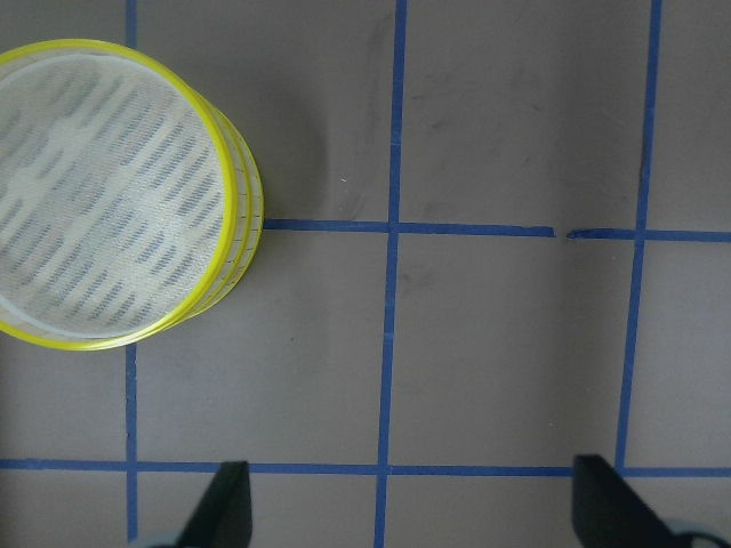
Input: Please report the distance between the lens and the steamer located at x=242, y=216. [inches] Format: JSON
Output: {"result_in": 15.8}
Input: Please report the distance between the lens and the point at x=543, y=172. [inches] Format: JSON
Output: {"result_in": 19.4}
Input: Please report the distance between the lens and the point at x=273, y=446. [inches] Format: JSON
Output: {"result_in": 20.3}
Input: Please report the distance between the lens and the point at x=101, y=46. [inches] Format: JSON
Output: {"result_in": 13.7}
